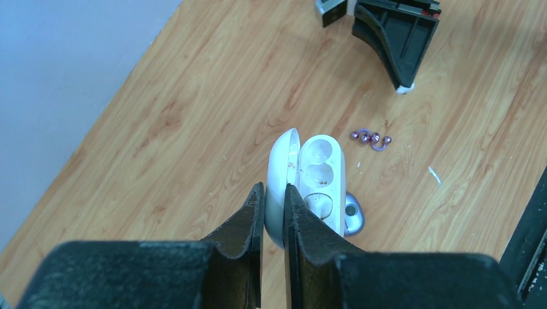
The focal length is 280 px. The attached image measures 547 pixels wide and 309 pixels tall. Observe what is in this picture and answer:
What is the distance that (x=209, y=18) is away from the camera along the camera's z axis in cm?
56.7

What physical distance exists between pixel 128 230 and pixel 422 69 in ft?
1.832

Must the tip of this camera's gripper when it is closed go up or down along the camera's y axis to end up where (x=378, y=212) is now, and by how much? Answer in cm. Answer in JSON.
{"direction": "down", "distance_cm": 6.2}

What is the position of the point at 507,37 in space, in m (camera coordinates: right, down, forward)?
(0.351, -0.185, 0.423)

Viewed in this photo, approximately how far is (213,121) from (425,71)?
362 millimetres

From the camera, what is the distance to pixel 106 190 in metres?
0.514

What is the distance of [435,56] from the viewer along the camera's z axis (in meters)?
0.440

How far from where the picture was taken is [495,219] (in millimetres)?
364

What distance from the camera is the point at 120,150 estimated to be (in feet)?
1.739

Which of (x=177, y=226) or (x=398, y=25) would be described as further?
(x=177, y=226)

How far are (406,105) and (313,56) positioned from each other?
17.8 centimetres

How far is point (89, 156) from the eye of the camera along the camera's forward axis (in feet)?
1.783

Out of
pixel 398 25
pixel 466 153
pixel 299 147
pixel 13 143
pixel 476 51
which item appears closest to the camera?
pixel 299 147

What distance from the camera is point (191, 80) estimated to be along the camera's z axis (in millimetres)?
536

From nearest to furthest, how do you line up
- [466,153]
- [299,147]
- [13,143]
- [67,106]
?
[299,147] < [466,153] < [13,143] < [67,106]

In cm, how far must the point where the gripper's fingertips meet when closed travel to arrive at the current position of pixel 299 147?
2.7

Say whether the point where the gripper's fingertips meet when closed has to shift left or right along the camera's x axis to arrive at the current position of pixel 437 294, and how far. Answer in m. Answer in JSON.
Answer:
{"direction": "right", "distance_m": 0.019}

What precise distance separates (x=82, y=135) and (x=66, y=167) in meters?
0.071

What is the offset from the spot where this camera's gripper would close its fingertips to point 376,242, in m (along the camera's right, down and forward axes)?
(0.139, 0.102, 0.240)

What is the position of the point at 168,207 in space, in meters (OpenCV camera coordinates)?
(-0.189, 0.087, 0.477)

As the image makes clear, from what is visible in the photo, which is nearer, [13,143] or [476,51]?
[476,51]

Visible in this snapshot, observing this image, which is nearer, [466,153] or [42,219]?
[466,153]

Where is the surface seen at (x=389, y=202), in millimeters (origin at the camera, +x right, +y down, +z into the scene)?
(159, 65, 399)

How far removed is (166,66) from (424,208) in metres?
0.529

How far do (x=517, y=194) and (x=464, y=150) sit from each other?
83mm

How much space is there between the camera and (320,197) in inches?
5.73

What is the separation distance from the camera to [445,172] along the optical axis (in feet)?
1.288
